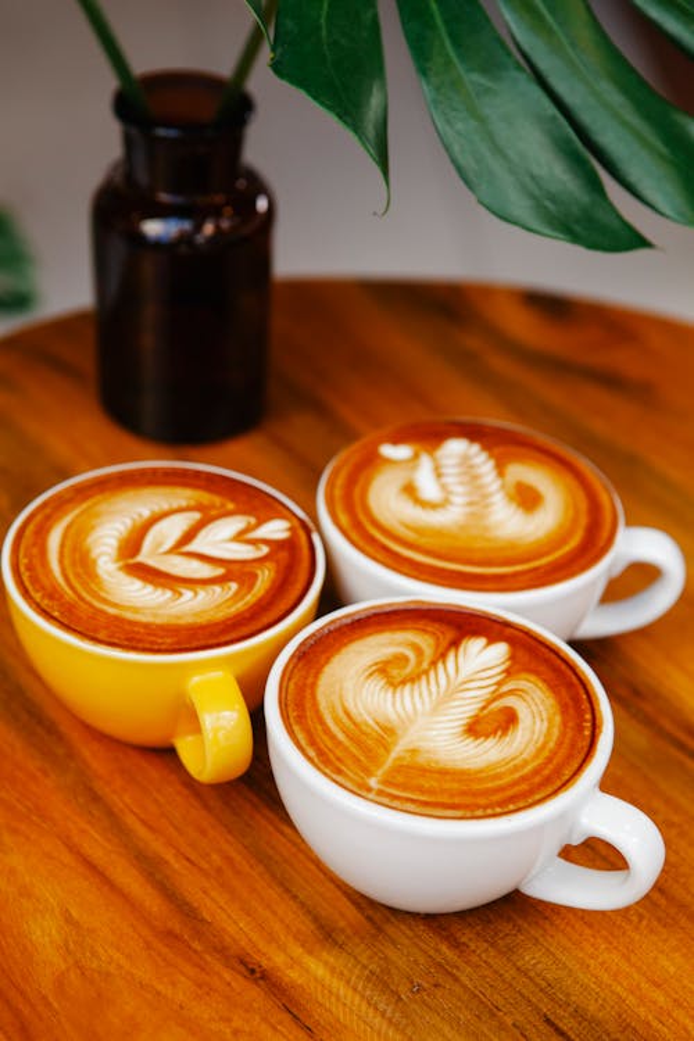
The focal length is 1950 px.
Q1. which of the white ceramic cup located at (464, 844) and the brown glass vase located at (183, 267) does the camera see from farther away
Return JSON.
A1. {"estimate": "brown glass vase"}

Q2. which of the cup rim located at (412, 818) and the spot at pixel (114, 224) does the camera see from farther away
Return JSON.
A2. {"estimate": "spot at pixel (114, 224)"}

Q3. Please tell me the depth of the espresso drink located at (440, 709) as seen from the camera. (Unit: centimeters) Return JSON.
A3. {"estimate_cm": 65.0}

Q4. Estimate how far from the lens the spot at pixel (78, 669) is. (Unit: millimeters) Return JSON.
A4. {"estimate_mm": 669}

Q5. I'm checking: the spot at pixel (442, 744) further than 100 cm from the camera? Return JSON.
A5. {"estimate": false}

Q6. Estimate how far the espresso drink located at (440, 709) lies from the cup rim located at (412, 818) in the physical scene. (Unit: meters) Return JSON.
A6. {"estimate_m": 0.057}

